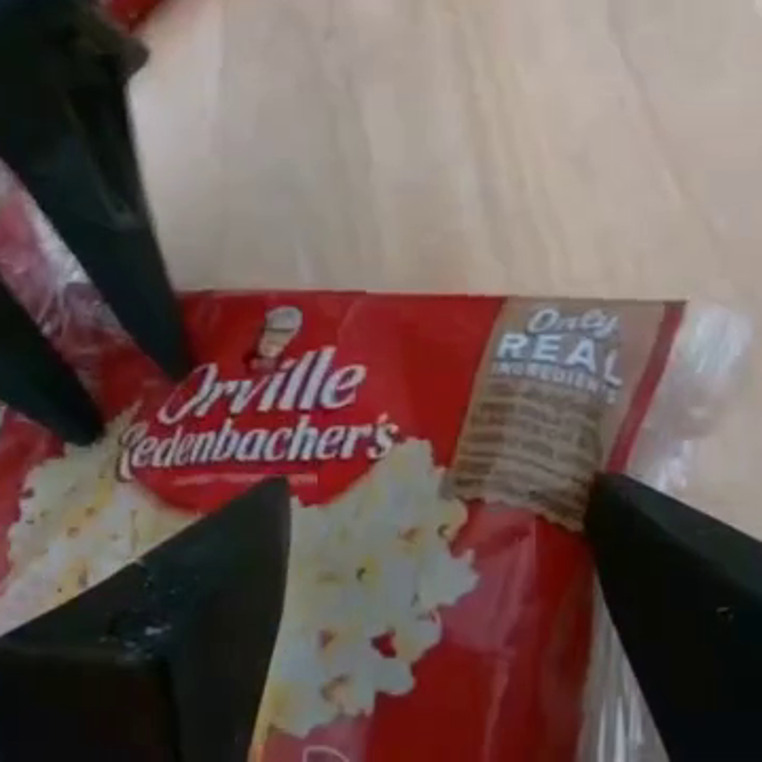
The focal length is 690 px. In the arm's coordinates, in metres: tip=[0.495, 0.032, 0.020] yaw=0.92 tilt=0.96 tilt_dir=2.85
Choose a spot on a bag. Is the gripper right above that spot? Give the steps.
Bag: at (367, 466)
Going straight down, the gripper lands at: (449, 511)
Offset right in the image ~ -0.016 m
Offset up in the image ~ 0.011 m
Image right, in the arm's axes = (cos(yaw), sin(yaw)) = (cos(0.92), sin(0.92)) = (0.606, 0.796)
Image up, in the arm's axes = (-sin(yaw), cos(yaw)) = (-0.796, 0.606)
Move = offset right * image right + offset up * image up = -0.016 * (0.606, 0.796) + 0.011 * (-0.796, 0.606) = (-0.018, -0.006) m
Target = tip + move = (0.495, 0.032) + (-0.018, -0.006) = (0.477, 0.026) m
Length of the move = sqrt((-0.018)**2 + (-0.006)**2) = 0.019 m
Lined up (within 0.02 m)? 0.019 < 0.02, so yes
